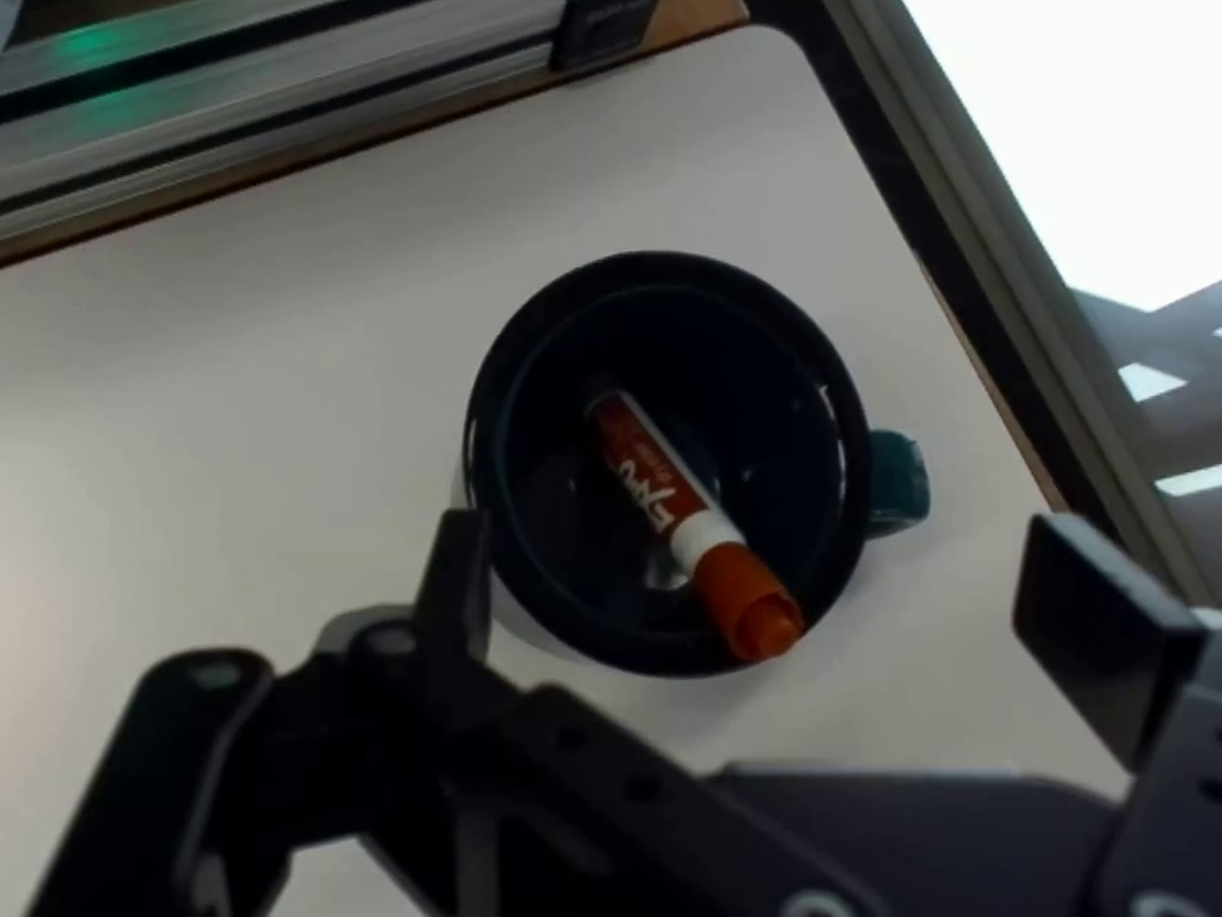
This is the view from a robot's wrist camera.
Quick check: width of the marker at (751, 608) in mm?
18 millimeters.
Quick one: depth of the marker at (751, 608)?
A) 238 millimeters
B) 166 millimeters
A) 238 millimeters
